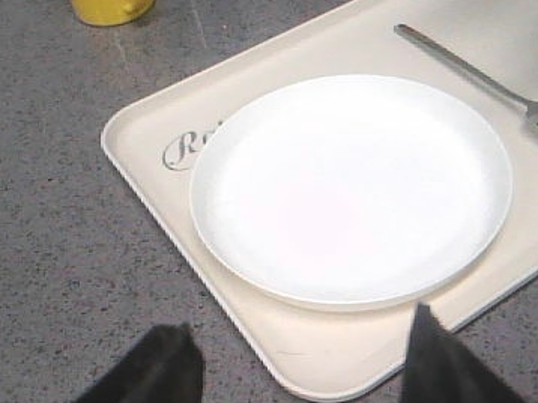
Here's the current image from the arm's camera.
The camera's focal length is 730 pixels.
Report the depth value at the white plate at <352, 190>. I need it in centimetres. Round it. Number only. 43
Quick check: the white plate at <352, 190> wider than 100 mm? yes
